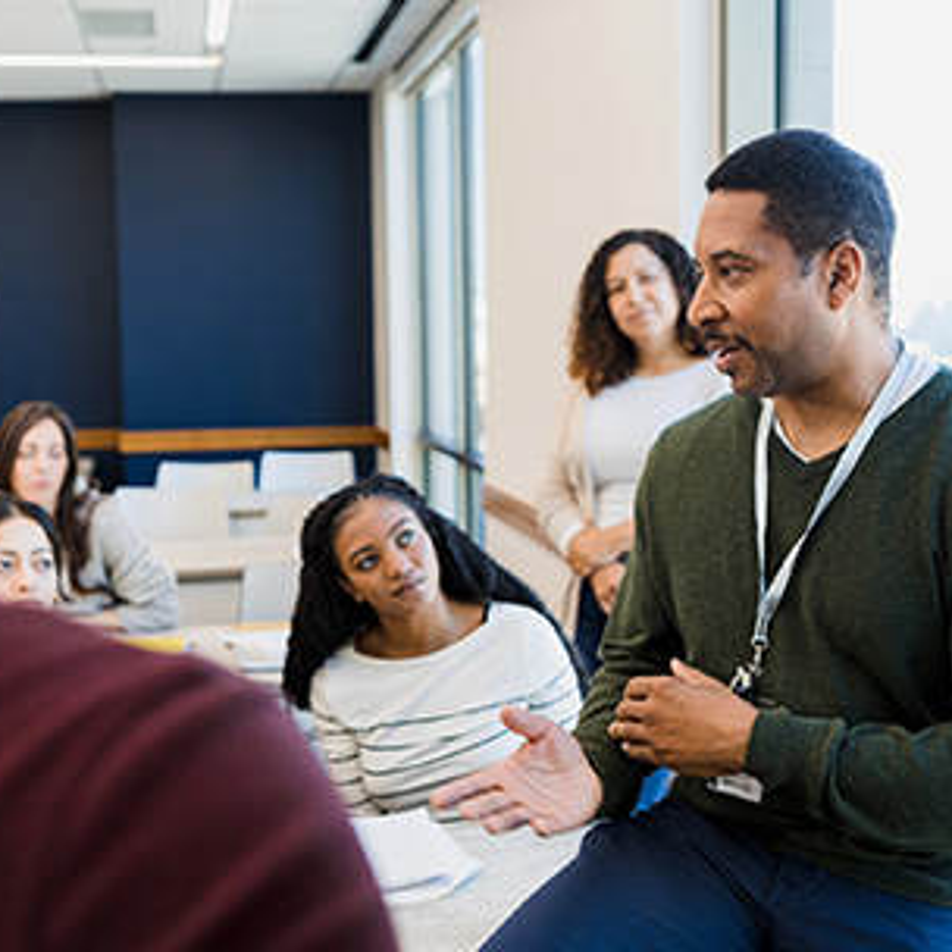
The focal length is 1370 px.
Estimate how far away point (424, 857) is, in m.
2.08
